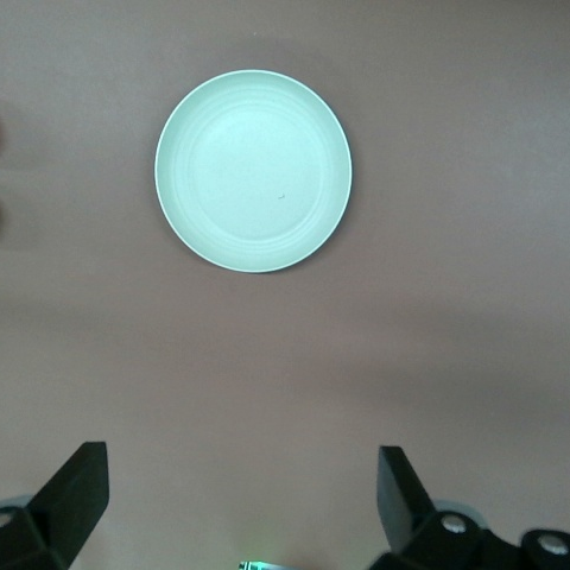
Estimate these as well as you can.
gripper advance needed to reach the green plate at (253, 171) (m): 0.401
the green plate vertical offset from gripper line, end-effector frame (m; count up as positive): +0.151
